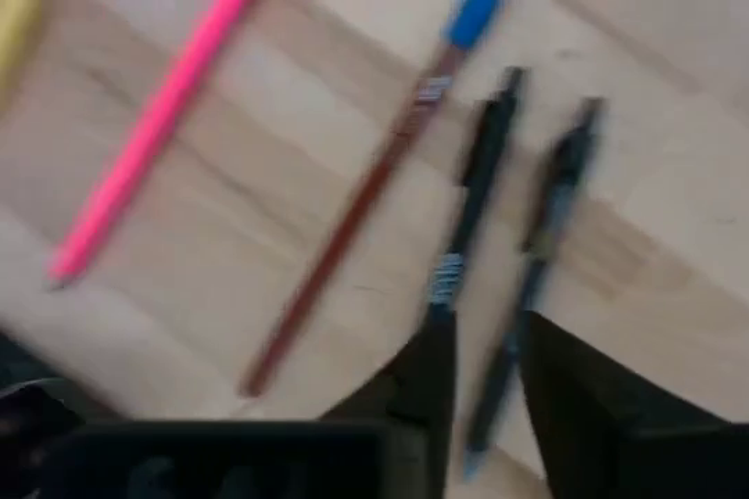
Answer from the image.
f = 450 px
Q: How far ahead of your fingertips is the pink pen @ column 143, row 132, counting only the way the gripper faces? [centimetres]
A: 7.7 centimetres along the approach axis.
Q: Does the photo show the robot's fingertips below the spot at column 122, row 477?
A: No.
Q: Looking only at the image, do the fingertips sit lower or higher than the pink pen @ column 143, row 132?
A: In the image, the fingertips appear lower than the pink pen @ column 143, row 132.
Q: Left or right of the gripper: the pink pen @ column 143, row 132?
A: The pink pen @ column 143, row 132? left.
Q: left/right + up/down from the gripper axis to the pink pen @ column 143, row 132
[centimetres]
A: It's 12.4 centimetres left and 3.9 centimetres up in the gripper's frame.
